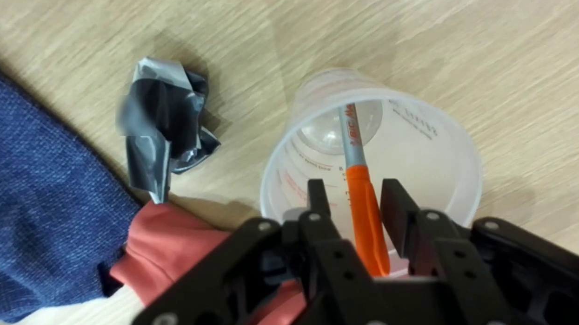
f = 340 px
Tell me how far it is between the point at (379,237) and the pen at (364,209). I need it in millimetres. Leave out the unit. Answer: 16
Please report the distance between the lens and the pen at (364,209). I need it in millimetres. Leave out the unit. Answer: 172
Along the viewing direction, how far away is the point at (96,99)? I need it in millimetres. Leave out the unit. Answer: 232
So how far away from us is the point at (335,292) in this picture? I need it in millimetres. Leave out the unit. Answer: 81
